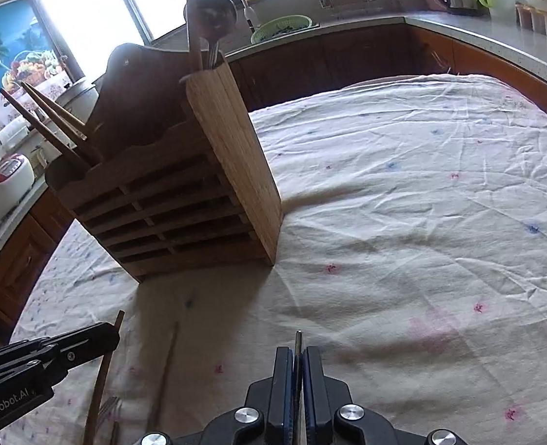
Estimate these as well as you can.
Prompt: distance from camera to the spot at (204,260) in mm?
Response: ~224mm.

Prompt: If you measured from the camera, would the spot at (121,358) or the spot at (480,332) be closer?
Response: The spot at (480,332).

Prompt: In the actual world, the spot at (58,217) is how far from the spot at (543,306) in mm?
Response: ~1342mm.

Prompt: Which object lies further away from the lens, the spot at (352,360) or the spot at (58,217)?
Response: The spot at (58,217).

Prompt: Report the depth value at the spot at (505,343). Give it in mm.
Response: ~111mm.

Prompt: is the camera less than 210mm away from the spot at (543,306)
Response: Yes.

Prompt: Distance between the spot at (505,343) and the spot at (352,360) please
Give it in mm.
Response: ~85mm.

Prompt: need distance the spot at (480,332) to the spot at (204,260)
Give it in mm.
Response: ~192mm.

